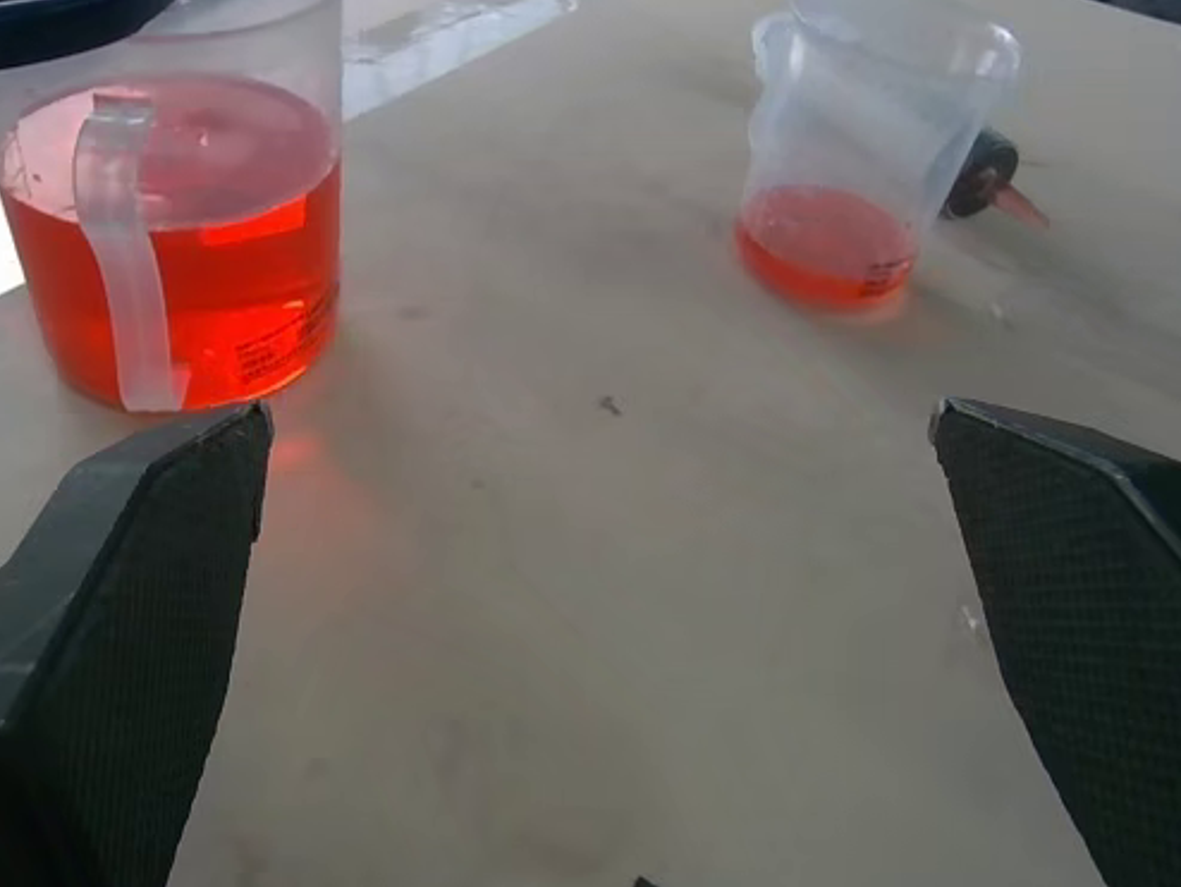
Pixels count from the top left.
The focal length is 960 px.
Q: If the image were rotated a full 360 degrees, which side would the red liquid be on, right or left?
A. left
B. right
A: B
Q: To get the red liquid out of the picture by the shortest sideways route, do I slide it left or right?
A. right
B. left
A: A
